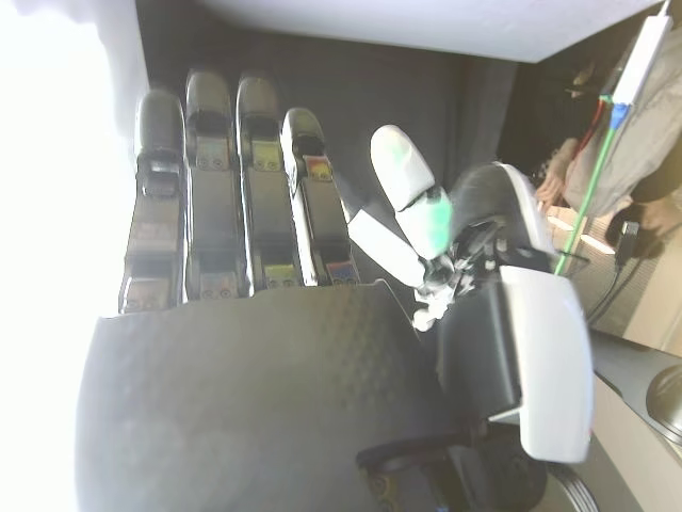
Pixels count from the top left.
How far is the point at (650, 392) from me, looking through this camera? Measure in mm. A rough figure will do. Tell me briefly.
The point at (650, 392) is at a depth of 383mm.

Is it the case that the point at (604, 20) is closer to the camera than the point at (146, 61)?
Yes

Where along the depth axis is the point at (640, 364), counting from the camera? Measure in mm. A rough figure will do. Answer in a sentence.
The image puts the point at (640, 364) at a depth of 406mm.

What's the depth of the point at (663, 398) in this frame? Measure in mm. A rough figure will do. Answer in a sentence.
The range from the camera to the point at (663, 398) is 367mm.

